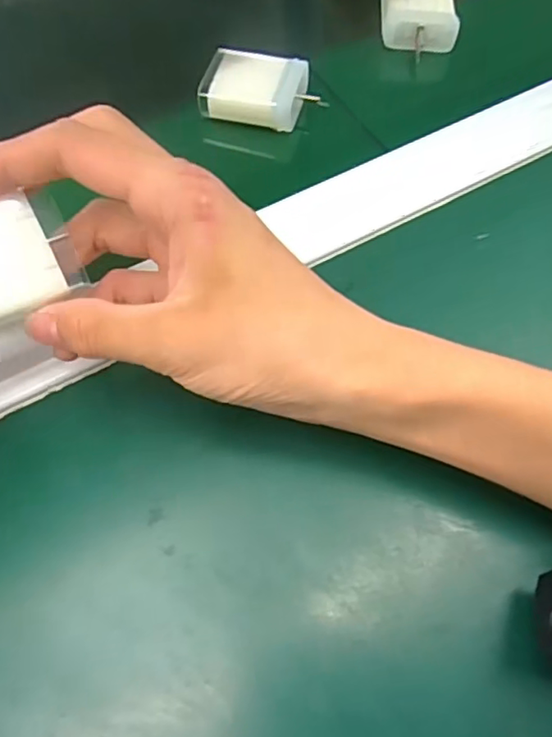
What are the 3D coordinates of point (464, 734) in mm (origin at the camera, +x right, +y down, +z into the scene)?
(63, 122, 183)

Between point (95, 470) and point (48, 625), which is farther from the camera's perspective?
point (95, 470)

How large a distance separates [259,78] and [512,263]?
16.5cm

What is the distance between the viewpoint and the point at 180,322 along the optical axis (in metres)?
0.182

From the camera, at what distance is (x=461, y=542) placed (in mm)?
207

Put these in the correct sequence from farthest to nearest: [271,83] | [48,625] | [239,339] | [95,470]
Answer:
[271,83]
[95,470]
[48,625]
[239,339]

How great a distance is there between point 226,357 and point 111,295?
3.05 inches

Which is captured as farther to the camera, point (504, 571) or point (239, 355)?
point (504, 571)

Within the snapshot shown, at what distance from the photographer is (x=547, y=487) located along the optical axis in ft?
0.624

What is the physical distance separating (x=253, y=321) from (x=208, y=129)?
186 millimetres

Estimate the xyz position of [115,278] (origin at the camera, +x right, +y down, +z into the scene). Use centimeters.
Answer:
(-6.7, -3.7, 23.8)

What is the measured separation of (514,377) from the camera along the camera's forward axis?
7.10 inches

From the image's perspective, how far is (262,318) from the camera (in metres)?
0.181

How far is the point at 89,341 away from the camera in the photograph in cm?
19.6

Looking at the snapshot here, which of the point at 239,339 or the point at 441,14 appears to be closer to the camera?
the point at 239,339

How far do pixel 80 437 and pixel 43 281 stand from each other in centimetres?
6.4

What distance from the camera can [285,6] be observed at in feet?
2.149

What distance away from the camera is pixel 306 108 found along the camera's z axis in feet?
1.069

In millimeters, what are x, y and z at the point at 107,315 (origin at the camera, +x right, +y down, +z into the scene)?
(-57, -18, 193)

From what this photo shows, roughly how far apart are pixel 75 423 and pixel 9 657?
89 millimetres

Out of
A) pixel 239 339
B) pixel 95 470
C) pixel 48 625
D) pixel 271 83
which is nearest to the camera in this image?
pixel 239 339

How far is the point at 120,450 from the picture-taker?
228 millimetres

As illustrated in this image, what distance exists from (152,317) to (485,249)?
0.562 ft
